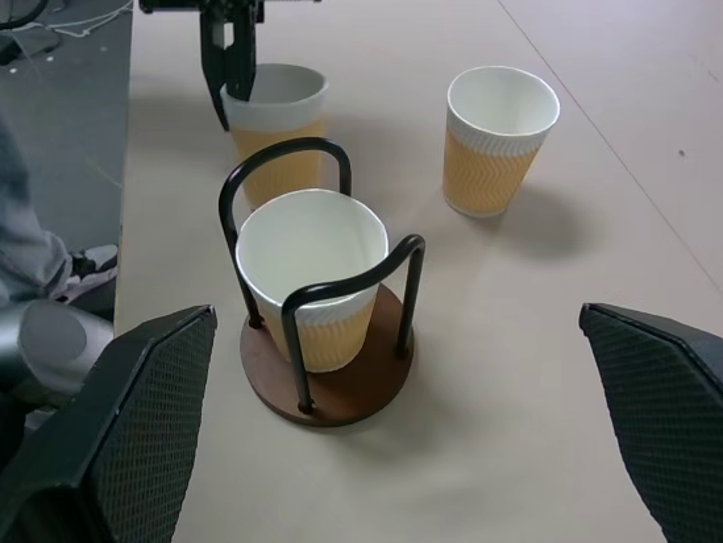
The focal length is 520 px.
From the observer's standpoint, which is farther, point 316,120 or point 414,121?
point 414,121

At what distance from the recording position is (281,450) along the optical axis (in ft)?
0.939

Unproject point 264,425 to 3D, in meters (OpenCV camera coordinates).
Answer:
(-0.056, 0.088, 0.294)

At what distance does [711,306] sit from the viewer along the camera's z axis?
355 millimetres

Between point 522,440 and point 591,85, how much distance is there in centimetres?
35.9

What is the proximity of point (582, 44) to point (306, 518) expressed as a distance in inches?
20.29

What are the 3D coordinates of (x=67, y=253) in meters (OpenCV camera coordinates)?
(-0.611, -0.037, 1.045)

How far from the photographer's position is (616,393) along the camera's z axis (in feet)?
0.304

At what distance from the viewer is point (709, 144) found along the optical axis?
17.69 inches

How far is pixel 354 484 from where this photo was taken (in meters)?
0.278

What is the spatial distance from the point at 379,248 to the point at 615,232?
0.775ft

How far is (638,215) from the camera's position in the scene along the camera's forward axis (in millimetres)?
400

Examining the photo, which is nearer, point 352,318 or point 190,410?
point 190,410

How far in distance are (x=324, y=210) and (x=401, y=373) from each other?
113mm

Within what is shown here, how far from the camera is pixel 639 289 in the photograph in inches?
14.19

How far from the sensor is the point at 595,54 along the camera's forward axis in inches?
20.47

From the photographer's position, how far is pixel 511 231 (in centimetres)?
38.7

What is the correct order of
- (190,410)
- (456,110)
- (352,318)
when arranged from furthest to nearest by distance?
(456,110), (352,318), (190,410)

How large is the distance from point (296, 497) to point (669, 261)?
11.96 inches

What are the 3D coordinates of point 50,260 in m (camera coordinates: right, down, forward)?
(-0.612, -0.022, 0.988)

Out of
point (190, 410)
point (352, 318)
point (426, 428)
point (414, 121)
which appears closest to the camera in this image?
point (190, 410)

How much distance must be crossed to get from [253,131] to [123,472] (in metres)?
0.296
